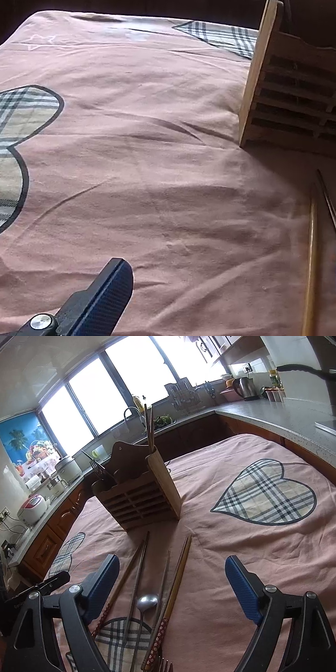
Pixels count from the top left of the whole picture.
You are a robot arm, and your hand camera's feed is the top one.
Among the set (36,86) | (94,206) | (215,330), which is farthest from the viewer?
(36,86)

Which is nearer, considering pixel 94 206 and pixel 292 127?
pixel 94 206

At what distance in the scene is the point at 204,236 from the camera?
20.5 cm

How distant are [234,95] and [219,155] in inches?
4.16

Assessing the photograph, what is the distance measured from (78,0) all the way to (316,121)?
4.161 feet

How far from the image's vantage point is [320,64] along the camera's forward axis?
0.688ft

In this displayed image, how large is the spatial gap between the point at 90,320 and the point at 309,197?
21.4 centimetres

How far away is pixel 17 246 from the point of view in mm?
184

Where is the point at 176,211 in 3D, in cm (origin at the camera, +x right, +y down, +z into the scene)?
(0.6, 3.1, 21.8)

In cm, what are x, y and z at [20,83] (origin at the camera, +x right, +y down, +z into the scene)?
(-18.1, -9.9, 32.5)

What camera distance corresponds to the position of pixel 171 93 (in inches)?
12.92

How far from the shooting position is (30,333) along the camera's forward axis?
70 mm

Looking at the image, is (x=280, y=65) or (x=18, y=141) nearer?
(x=280, y=65)

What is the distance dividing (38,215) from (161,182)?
0.098m

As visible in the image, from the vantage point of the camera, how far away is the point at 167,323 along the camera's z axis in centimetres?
15.8

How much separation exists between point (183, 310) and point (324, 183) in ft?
0.575

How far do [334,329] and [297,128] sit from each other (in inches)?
7.01

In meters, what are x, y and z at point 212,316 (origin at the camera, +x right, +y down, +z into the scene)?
(0.023, 0.088, 0.164)

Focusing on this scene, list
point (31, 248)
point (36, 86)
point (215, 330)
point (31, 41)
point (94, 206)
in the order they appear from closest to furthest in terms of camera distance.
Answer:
point (215, 330) → point (31, 248) → point (94, 206) → point (36, 86) → point (31, 41)

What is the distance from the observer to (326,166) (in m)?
0.268

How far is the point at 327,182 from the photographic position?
0.831 ft

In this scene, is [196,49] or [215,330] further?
[196,49]

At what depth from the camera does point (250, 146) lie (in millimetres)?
281
